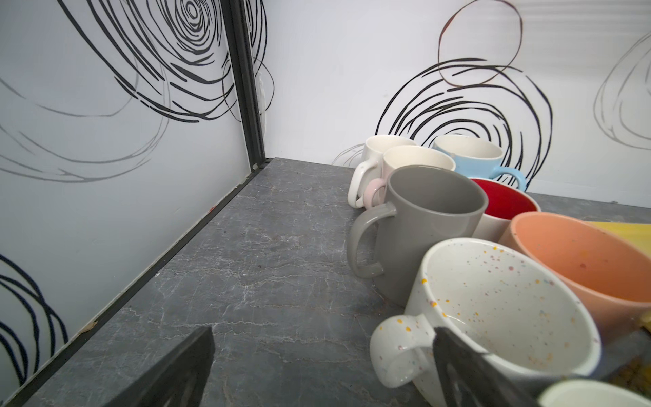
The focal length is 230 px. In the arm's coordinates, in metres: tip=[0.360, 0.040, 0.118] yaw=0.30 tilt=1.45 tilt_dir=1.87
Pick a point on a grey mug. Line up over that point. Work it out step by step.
Grey mug: pixel (430, 226)
Where the gripper would land: below the image
Gap right in the image ≈ 0.084 m
Gap up in the image ≈ 0.085 m
Image right, in the arm's axes = (cos(yaw), sin(yaw)) = (cos(0.30), sin(0.30)) = (0.955, 0.296)
Image up, in the arm's axes = (-sin(yaw), cos(yaw)) = (-0.296, 0.955)
Move = gap right * image right + gap up * image up = 0.084 * (0.955, 0.296) + 0.085 * (-0.296, 0.955) = (0.055, 0.106) m
Target = tip + move = (0.360, 0.040) + (0.055, 0.106) = (0.415, 0.146) m
Length of the move = sqrt(0.055^2 + 0.106^2) = 0.119 m
Lined up to begin with (within 0.02 m)? 0.119 >= 0.02, so no
